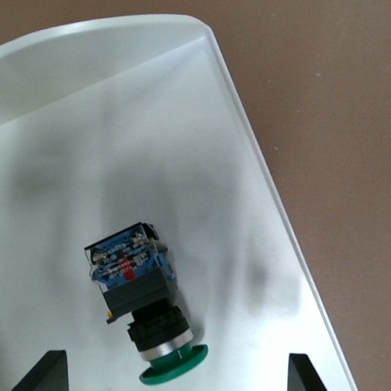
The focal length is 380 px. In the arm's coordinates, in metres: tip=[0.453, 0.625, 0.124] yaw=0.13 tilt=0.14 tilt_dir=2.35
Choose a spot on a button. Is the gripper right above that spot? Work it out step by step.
Button: pixel (144, 299)
Where the gripper would land: (188, 343)
Gap right in the image ≈ -0.021 m
Gap up in the image ≈ 0.023 m
Image right, in the arm's axes = (cos(yaw), sin(yaw)) = (cos(0.13), sin(0.13)) = (0.992, 0.130)
Image up, in the arm's axes = (-sin(yaw), cos(yaw)) = (-0.130, 0.992)
Move = gap right × image right + gap up × image up = -0.021 × (0.992, 0.130) + 0.023 × (-0.130, 0.992) = (-0.024, 0.020) m
Target = tip + move = (0.453, 0.625) + (-0.024, 0.020) = (0.429, 0.645) m
Length of the move = √((-0.024)² + 0.020²) = 0.031 m
Lined up (within 0.02 m)? 0.031 ≥ 0.02, so no
